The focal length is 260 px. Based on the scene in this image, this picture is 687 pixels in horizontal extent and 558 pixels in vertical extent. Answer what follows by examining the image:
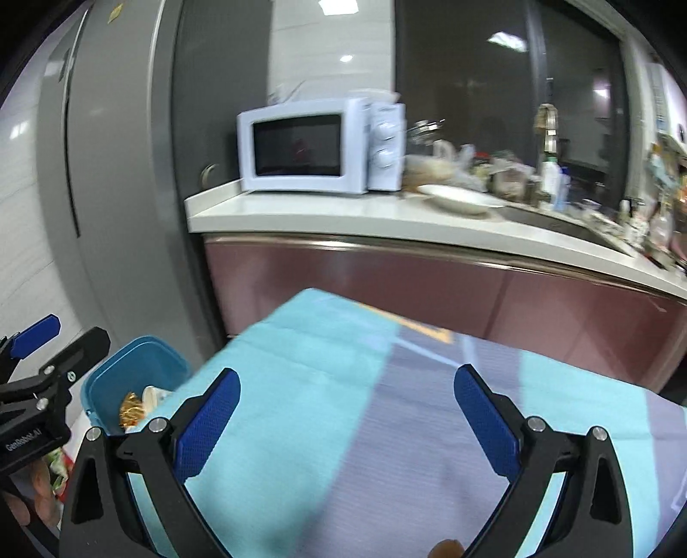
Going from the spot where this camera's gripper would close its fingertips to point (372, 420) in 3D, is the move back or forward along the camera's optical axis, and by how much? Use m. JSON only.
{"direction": "forward", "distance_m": 0.097}

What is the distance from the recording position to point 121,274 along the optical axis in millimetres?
555

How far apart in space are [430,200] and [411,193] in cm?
8.8

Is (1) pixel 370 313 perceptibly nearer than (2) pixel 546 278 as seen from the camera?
Yes

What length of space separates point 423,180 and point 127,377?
2.926ft

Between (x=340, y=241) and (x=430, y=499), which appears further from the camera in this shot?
(x=340, y=241)

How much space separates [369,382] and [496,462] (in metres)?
0.205

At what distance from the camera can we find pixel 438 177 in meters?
0.682

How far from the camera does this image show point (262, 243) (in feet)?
1.814

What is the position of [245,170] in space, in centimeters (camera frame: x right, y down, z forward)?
(-29.0, -36.8, 66.6)

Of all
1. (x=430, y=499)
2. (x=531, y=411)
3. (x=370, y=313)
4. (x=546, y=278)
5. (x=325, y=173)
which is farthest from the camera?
(x=325, y=173)

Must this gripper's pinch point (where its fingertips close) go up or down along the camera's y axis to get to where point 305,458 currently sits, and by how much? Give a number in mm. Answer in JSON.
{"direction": "down", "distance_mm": 101}

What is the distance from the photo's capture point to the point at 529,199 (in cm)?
81.2

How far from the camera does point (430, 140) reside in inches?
31.64

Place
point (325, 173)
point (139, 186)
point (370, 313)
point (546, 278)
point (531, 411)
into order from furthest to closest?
point (325, 173), point (546, 278), point (139, 186), point (370, 313), point (531, 411)

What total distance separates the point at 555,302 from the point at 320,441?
2.089ft

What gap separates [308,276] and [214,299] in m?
0.338

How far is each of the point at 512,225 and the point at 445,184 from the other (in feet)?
0.879

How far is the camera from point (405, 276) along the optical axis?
542mm

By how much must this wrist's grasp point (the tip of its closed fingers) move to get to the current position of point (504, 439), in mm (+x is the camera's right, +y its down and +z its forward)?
(50, 9, -65)

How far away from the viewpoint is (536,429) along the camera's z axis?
0.059 meters

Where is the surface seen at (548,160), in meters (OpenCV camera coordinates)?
(0.814, -0.547, 0.709)

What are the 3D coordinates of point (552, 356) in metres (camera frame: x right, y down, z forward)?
(0.620, 0.179, 0.595)

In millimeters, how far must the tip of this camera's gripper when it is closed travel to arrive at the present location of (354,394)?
138

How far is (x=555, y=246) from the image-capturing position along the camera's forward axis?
0.439m

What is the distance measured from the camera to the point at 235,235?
0.557 m

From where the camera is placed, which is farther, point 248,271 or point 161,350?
point 248,271
